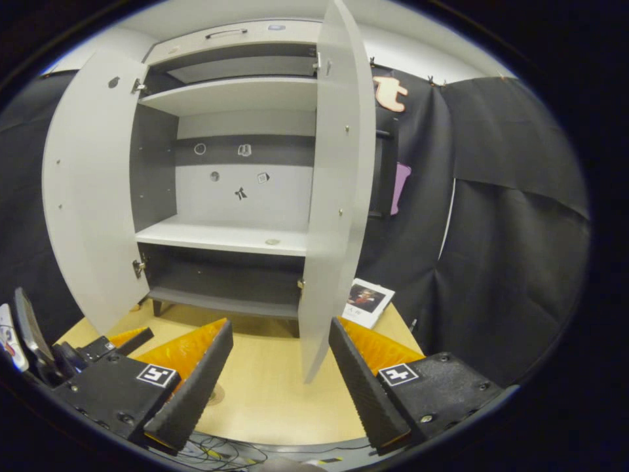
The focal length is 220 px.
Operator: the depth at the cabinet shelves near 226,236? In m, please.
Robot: 0.478 metres
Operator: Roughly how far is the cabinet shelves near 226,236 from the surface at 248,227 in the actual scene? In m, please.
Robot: 0.096 metres
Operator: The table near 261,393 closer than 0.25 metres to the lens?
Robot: no
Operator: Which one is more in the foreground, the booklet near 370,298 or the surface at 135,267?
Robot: the surface at 135,267
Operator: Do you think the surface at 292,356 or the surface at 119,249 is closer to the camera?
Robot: the surface at 119,249
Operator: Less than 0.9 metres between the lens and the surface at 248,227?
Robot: yes
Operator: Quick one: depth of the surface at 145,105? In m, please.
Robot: 0.317 metres
